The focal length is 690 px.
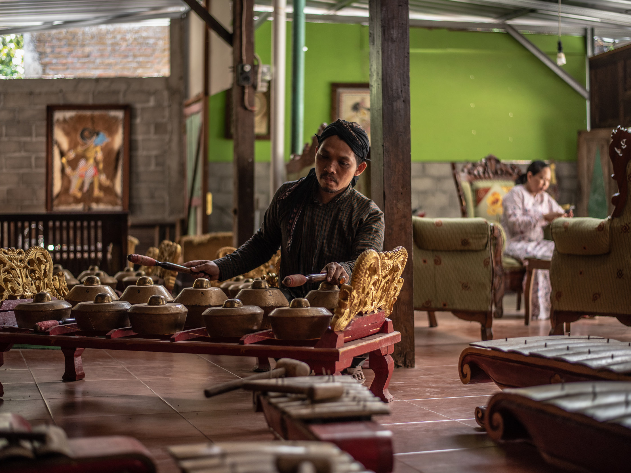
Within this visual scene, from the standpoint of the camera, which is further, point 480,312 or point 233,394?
point 480,312

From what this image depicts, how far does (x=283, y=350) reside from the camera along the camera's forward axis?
233 cm

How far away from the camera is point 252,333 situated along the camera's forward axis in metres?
2.52

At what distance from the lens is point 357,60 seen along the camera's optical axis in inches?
369

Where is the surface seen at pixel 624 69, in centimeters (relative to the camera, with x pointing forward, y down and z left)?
(939, -228, -422)

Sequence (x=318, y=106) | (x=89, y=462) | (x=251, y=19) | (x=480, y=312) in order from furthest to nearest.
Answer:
1. (x=318, y=106)
2. (x=251, y=19)
3. (x=480, y=312)
4. (x=89, y=462)

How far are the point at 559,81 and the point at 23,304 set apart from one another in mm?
8986

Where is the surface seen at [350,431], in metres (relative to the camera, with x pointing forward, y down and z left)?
(1.61, 0.45, -0.08)

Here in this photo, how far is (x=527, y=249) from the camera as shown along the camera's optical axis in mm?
5919

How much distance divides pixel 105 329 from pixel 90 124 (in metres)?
7.54

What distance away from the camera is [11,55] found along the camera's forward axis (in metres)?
9.84

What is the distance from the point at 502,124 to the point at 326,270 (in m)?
7.83

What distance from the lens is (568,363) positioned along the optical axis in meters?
2.16

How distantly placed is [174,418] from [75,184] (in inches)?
303

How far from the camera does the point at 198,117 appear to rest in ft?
27.9

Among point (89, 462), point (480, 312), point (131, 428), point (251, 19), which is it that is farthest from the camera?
point (251, 19)

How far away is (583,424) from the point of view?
65.2 inches

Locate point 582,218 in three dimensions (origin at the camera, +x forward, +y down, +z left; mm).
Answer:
(4173, -111, -1619)

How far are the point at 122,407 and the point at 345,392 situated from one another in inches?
50.1

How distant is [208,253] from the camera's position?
21.9 ft

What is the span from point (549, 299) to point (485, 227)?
1.96 metres

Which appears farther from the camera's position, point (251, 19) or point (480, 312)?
point (251, 19)

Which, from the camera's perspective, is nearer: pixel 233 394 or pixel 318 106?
pixel 233 394
